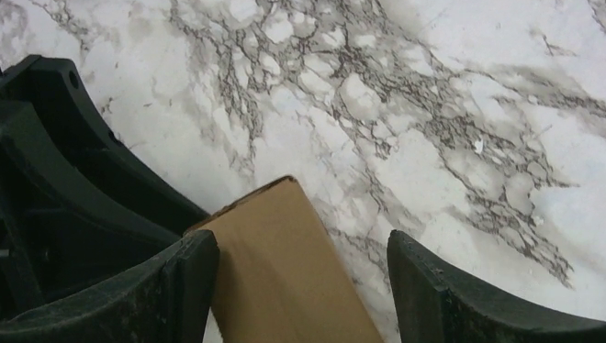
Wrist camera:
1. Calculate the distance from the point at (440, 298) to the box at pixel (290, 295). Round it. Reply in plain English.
I'd say 7 centimetres.
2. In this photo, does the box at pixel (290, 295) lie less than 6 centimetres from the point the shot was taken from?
No.
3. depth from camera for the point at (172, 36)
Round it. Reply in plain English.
Roughly 34 centimetres from the viewpoint.
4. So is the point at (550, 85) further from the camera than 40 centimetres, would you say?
No.
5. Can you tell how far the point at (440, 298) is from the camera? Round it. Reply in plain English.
The depth is 8 centimetres.
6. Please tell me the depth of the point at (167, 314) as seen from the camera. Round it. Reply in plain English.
Depth: 10 centimetres.
